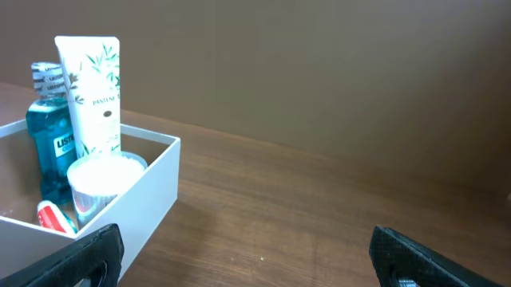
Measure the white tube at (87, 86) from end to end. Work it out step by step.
Physical span ≈ 13.2 cm
Opposite edges: (87, 36), (88, 153)
Span in the image = √((88 - 87)² + (153 - 36)²) = 117 px
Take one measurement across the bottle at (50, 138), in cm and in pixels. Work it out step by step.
Physical span ≈ 16.6 cm
Opposite edges: (39, 63), (61, 203)
Span in the image = √((61 - 39)² + (203 - 63)²) = 142 px
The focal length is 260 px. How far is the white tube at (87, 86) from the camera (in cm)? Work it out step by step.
Depth = focal length × physical span / span in the image = 260 × 13.2 / 117 = 29.3 cm
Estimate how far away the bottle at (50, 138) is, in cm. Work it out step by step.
Depth = focal length × physical span / span in the image = 260 × 16.6 / 142 = 30.4 cm
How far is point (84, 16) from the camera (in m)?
0.572
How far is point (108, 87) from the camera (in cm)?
30.4
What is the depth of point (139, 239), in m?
0.285
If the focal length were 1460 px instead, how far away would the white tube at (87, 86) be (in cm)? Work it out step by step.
Depth = focal length × physical span / span in the image = 1460 × 13.2 / 117 = 164.7 cm
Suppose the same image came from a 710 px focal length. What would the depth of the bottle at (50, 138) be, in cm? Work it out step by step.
Depth = focal length × physical span / span in the image = 710 × 16.6 / 142 = 83.0 cm
